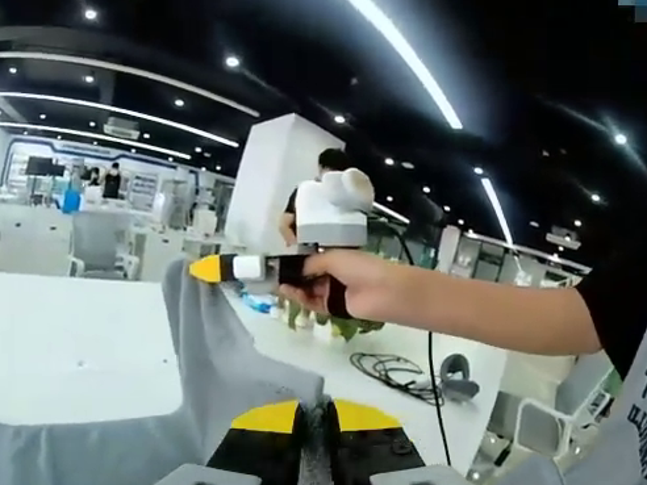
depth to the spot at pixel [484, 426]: 49.9cm
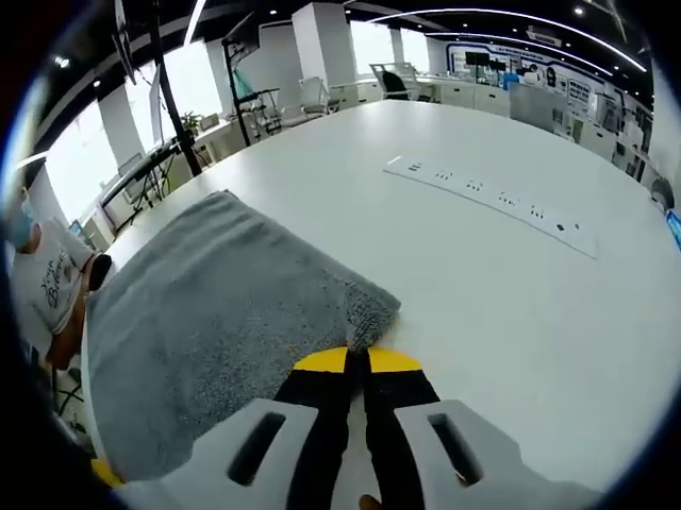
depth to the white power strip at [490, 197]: 21.7cm
